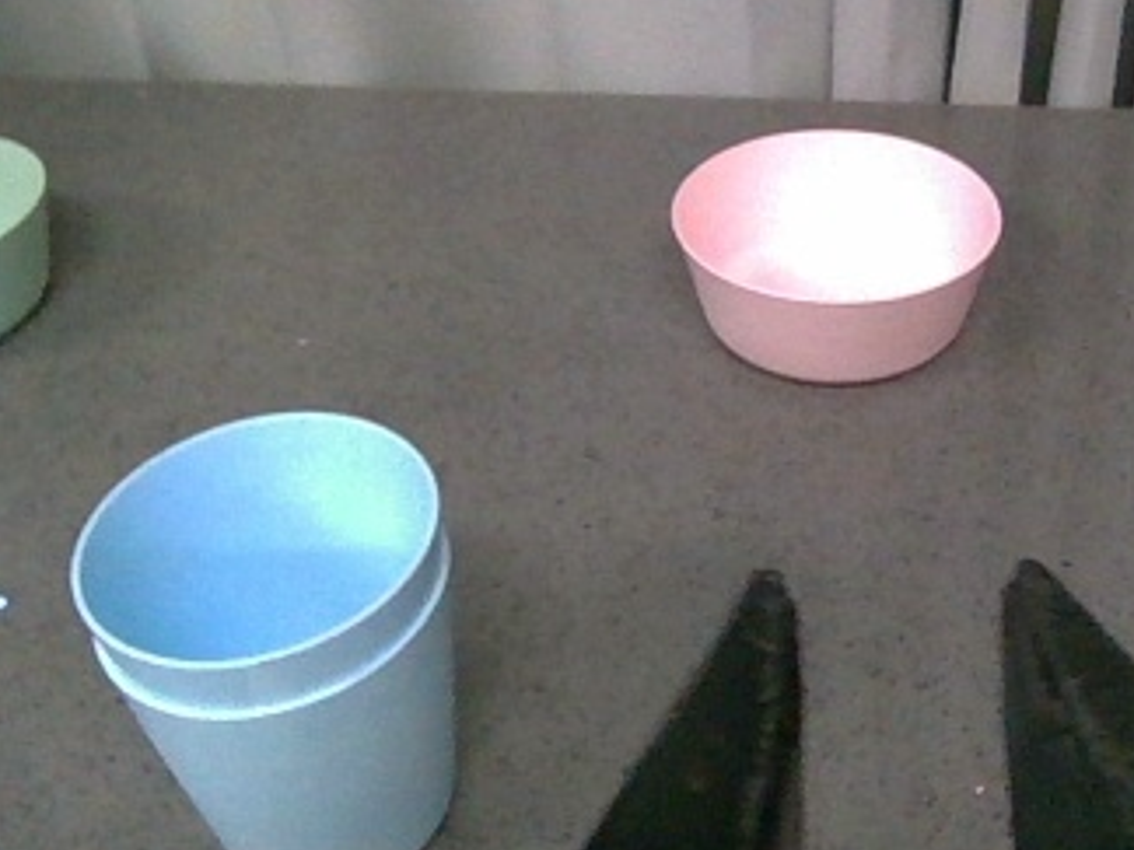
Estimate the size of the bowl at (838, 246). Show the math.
Physical span ≈ 11.2 cm
Edge pixels: (687, 257), (988, 257)
Span in the image = 988 - 687 = 301 px
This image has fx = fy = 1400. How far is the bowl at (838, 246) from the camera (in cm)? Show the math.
Depth = focal length * physical span / span in the image = 1400 * 11.2 / 301 = 52.1 cm
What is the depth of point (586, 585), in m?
0.417
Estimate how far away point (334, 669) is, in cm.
28.1
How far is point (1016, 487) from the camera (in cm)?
45.2
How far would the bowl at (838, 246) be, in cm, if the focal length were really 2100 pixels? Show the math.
Depth = focal length * physical span / span in the image = 2100 * 11.2 / 301 = 78.1 cm
